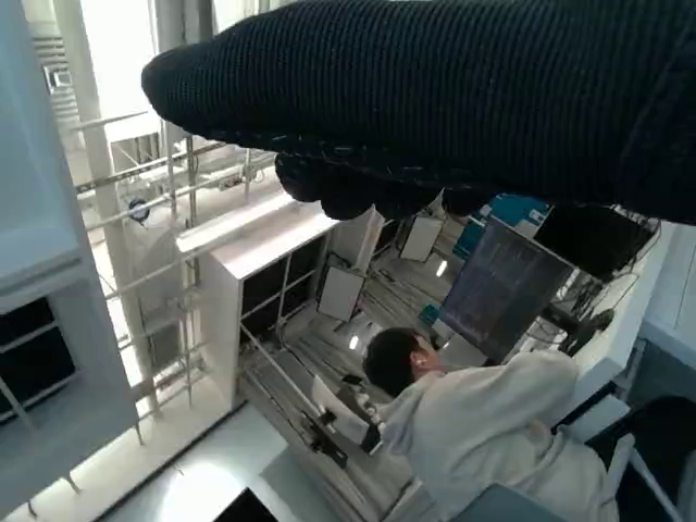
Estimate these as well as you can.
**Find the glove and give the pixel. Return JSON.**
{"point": [457, 98]}

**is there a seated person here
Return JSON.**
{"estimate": true}

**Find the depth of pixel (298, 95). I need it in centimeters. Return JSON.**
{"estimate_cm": 7.3}

